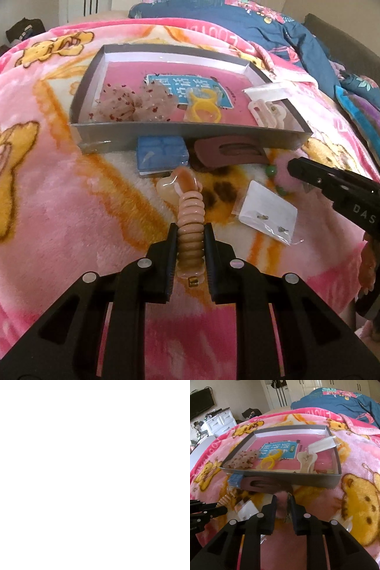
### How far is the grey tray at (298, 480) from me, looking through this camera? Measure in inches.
6.2

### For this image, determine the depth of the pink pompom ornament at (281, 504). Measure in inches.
4.5

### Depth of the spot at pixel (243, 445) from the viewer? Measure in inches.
12.0

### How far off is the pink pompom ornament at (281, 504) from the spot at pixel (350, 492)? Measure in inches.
5.2

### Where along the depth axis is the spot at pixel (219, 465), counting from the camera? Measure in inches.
11.8

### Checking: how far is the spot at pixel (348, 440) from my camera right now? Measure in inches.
9.0

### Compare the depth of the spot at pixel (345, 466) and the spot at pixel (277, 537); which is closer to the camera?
spot at pixel (277, 537)

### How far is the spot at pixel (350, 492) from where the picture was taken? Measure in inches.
5.3

